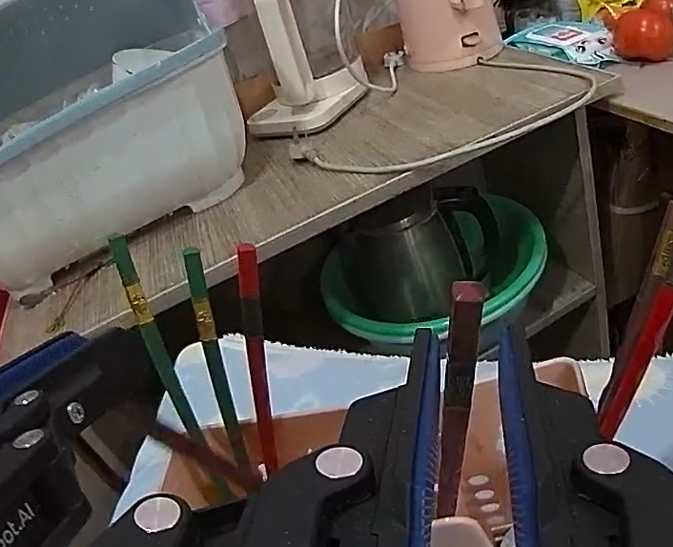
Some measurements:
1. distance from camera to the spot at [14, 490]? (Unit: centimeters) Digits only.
8.5
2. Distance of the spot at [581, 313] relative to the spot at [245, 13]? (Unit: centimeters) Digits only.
70.0
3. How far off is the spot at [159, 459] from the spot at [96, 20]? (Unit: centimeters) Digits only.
56.7
